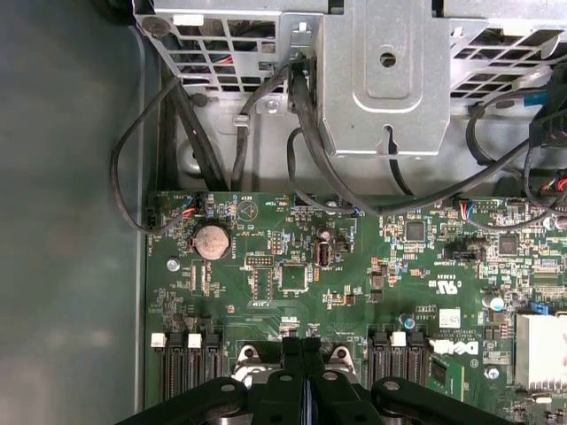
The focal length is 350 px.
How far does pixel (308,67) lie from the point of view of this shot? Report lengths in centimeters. About 15.4 centimeters.
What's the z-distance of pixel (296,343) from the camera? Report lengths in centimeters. About 14.3 centimeters.
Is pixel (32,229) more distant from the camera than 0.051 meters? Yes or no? Yes.
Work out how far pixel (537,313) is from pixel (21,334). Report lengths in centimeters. About 26.1 centimeters.
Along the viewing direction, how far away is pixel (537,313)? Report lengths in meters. About 0.212 meters.
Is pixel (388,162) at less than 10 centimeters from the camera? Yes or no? No.
